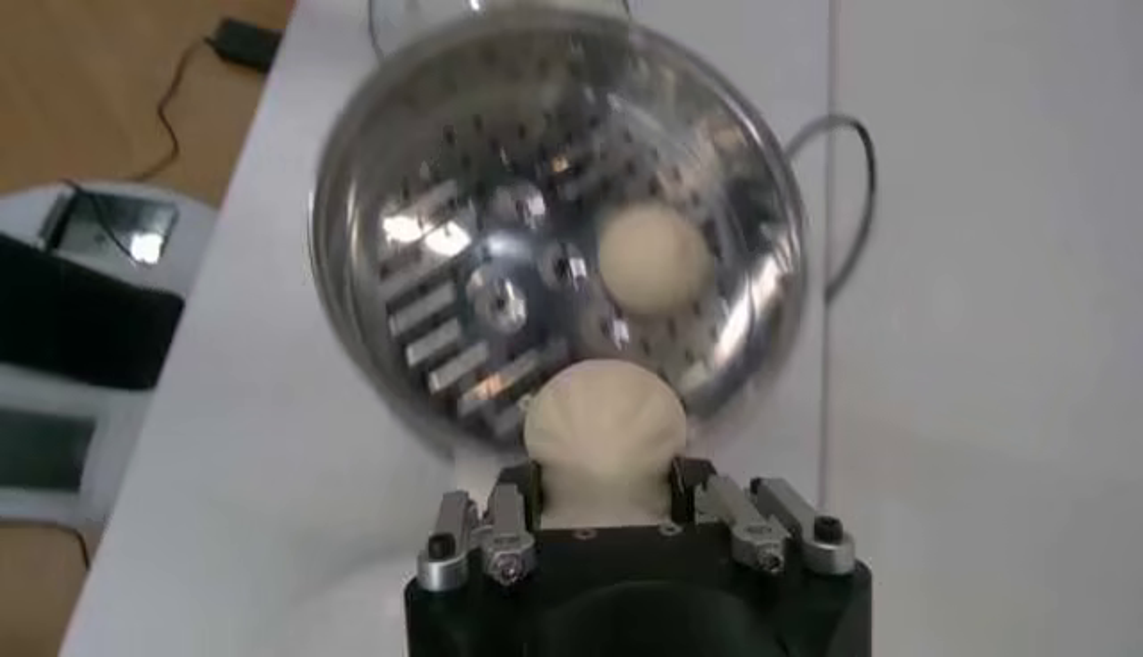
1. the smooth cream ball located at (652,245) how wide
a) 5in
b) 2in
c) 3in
c
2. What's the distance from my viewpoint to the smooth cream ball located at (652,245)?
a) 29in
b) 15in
b
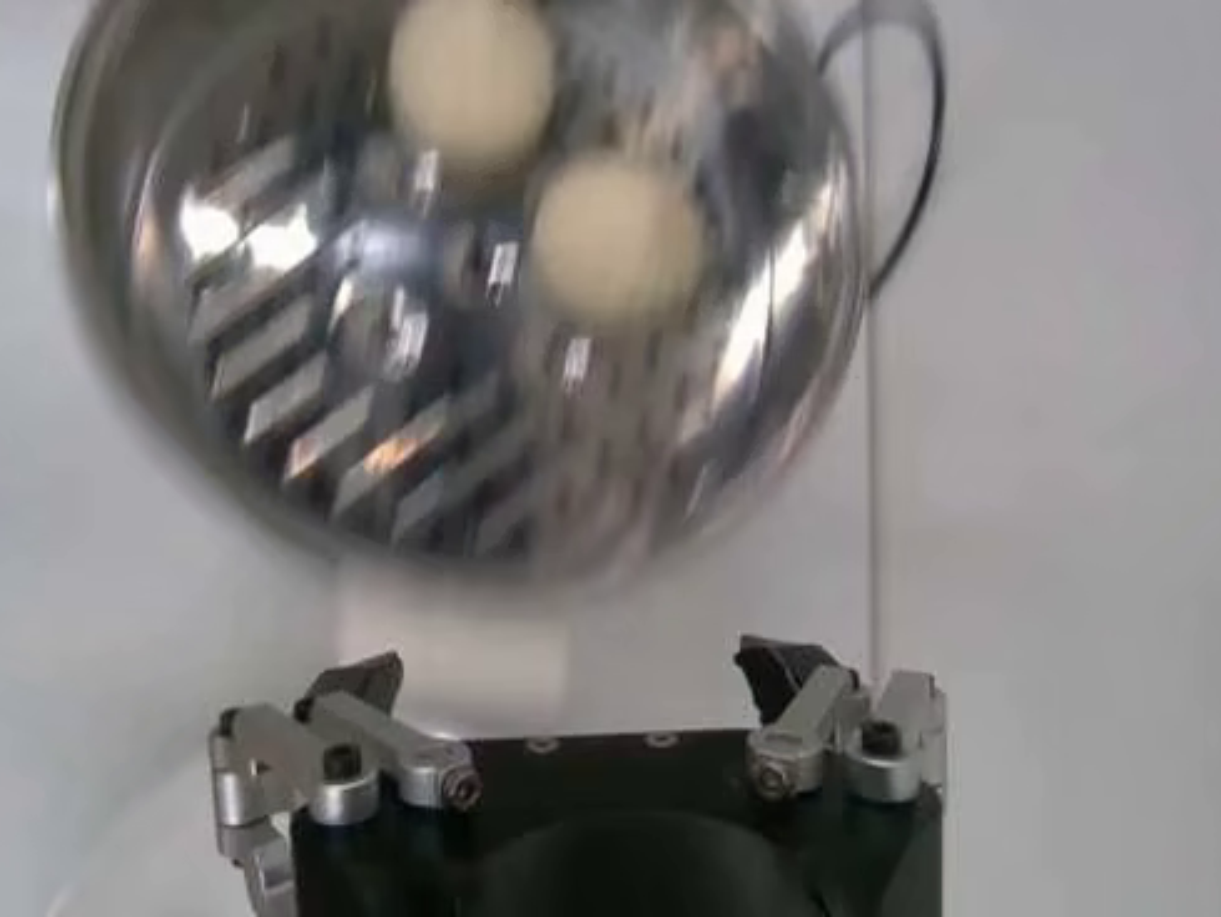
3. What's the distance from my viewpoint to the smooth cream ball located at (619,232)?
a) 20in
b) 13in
b
